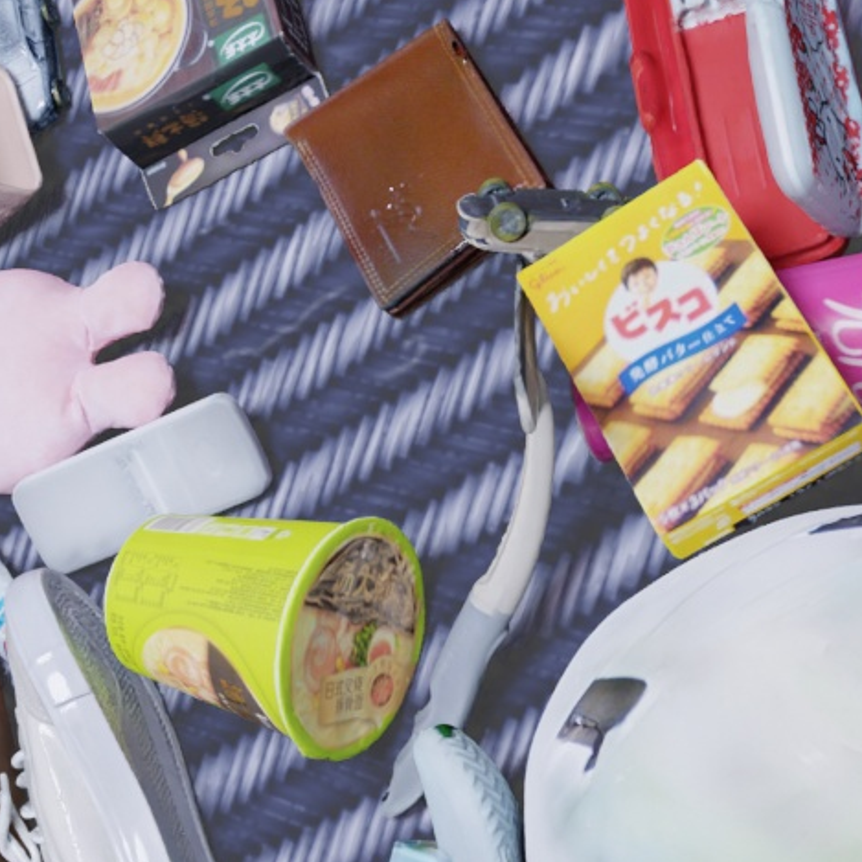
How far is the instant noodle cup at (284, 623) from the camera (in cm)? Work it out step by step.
Opposite edges: (106, 634), (426, 634)
Physical span across the line of sight ≈ 15.0 cm
Span in pixels = 426 - 106 = 320 px
Focal length ≈ 1690 px
Distance = focal length · physical span / span in pixels = 1690 · 15.0 / 320 = 79.2 cm
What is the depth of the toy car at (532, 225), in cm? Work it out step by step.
Opposite edges: (457, 202), (623, 205)
Physical span across the line of sight ≈ 7.5 cm
Span in pixels = √((623 - 457)² + (205 - 202)²) = 166 px
Distance = focal length · physical span / span in pixels = 1690 · 7.5 / 166 = 76.4 cm
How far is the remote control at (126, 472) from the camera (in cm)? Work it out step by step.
Opposite edges: (27, 534), (256, 433)
Physical span across the line of sight ≈ 12.8 cm
Span in pixels = √((256 - 27)² + (534 - 433)²) = 250 px
Distance = focal length · physical span / span in pixels = 1690 · 12.8 / 250 = 86.5 cm
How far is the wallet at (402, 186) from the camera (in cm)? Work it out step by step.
Opposite edges: (360, 76), (478, 264)
Physical span across the line of sight ≈ 10.9 cm
Span in pixels = √((478 - 360)² + (264 - 76)²) = 222 px
Distance = focal length · physical span / span in pixels = 1690 · 10.9 / 222 = 83.0 cm
